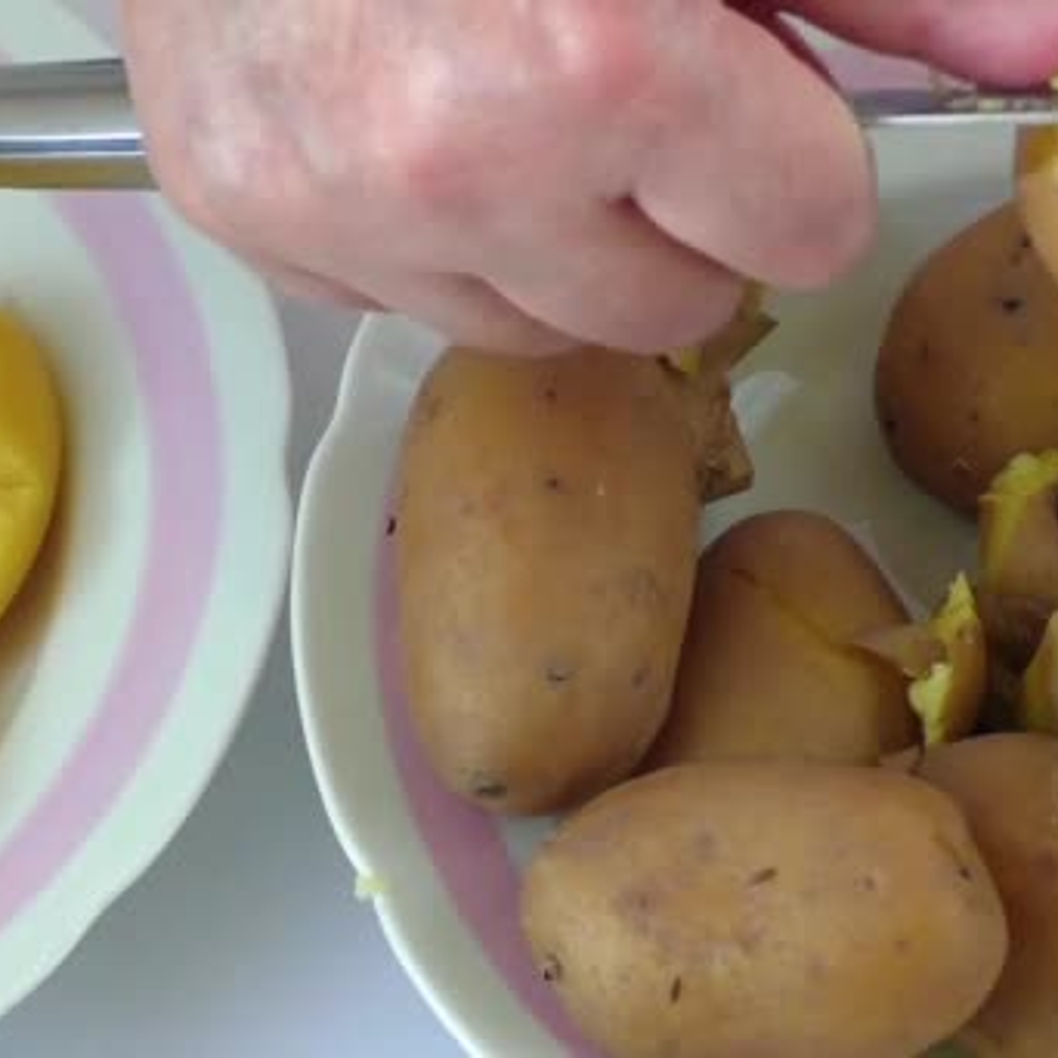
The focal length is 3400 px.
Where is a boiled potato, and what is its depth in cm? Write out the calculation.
Position in the image: (546, 567)
Edge pixels: (527, 808), (564, 357)
Apparent size = sqrt((564 - 527)**2 + (808 - 357)**2) = 453 px
True size ~ 6.8 cm
Depth = focal length * true size / apparent size = 3400 * 6.8 / 453 = 51.0 cm
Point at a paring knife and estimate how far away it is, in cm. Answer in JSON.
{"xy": [106, 134], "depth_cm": 50.5}
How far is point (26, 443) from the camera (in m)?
0.565
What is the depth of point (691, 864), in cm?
48.5
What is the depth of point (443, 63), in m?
0.428
